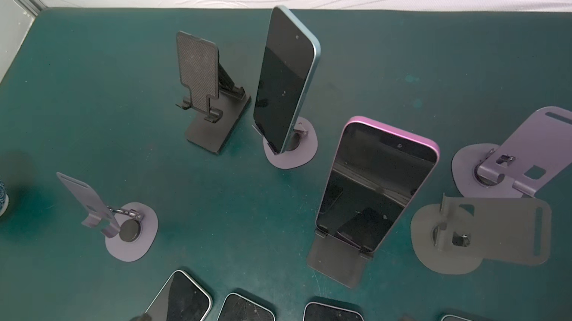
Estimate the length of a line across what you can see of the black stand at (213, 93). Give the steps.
Real size ≈ 14.9 cm
Opposite edges: (213, 43), (214, 153)
Apparent size = √((214 - 213)² + (153 - 43)²) = 110 px
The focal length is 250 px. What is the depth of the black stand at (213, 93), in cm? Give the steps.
Distance from the camera = focal length × real size / apparent size = 250 × 14.9 / 110 = 33.9 cm
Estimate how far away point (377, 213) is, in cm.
23.7
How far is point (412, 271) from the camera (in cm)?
31.1
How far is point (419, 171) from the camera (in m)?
0.190
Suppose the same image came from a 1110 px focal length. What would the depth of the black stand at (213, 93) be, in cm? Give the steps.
Distance from the camera = focal length × real size / apparent size = 1110 × 14.9 / 110 = 150.4 cm
